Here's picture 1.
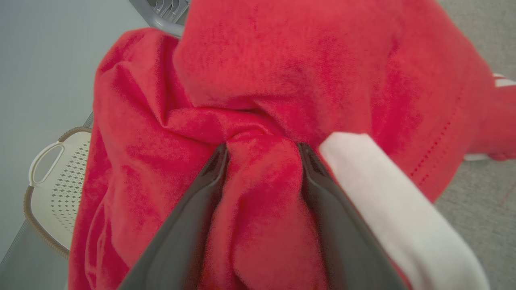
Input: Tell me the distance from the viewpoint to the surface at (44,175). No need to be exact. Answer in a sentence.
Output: It's 439mm away.
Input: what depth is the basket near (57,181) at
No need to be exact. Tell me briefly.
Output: Looks like 459mm.
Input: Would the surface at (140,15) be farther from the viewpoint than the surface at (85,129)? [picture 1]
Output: yes
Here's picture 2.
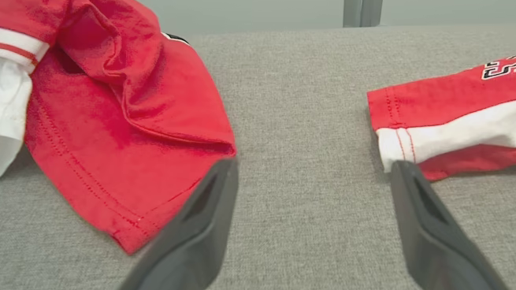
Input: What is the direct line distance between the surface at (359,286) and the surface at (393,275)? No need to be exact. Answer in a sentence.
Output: It comes to 17mm.
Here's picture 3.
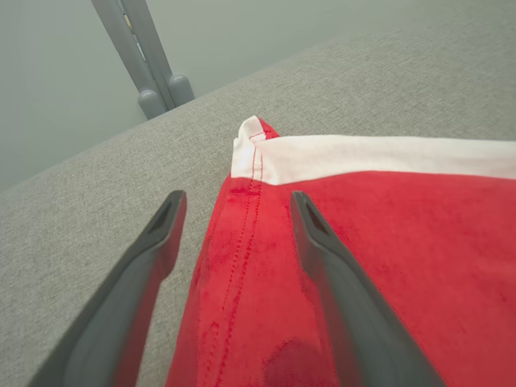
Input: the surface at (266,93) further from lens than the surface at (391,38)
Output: no
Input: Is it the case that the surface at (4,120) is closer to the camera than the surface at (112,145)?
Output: no
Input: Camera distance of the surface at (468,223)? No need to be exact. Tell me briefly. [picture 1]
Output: Roughly 94mm.
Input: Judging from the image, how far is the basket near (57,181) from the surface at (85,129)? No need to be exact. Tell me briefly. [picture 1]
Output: Roughly 144mm in a straight line.
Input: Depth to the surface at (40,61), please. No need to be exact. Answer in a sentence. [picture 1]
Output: It's roughly 393mm from the lens.
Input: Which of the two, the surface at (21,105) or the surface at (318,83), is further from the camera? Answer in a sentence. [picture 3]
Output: The surface at (21,105) is further away.
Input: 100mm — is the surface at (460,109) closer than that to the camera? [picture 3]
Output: no
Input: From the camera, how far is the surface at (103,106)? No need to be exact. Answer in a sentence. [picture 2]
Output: The camera is 249mm from the surface at (103,106).
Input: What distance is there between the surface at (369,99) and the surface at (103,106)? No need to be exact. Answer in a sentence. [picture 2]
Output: I'd say 167mm.
